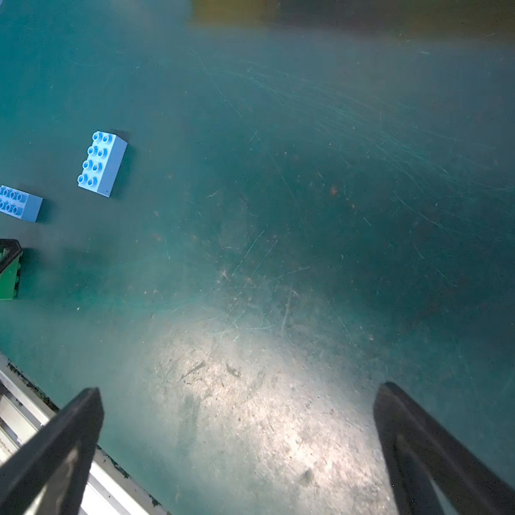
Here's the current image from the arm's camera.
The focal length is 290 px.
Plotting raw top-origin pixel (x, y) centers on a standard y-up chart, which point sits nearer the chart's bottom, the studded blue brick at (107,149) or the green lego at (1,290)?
The studded blue brick
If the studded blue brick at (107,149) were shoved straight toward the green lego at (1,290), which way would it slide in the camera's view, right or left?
Left
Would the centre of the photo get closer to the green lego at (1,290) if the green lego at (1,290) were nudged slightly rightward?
Yes
